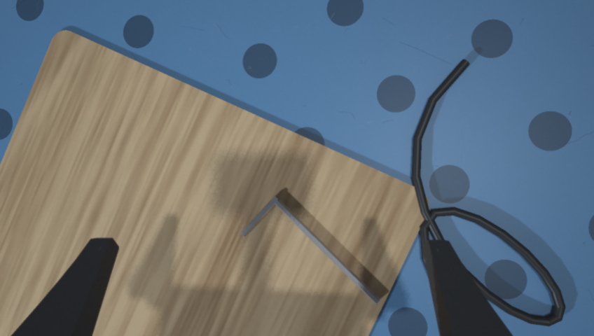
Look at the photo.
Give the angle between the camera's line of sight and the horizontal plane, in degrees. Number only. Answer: 81
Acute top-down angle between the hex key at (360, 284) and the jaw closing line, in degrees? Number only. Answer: 44
